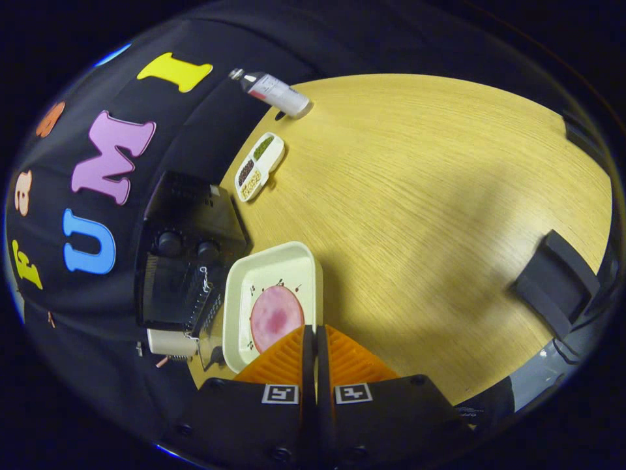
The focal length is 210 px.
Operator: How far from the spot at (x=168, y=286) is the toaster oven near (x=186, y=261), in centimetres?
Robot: 8.3cm
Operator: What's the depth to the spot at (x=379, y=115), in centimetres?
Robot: 23.4cm
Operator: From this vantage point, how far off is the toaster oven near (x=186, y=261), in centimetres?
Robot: 30.8cm
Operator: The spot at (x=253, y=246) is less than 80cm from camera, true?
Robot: Yes
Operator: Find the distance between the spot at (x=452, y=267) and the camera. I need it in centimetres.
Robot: 14.9cm
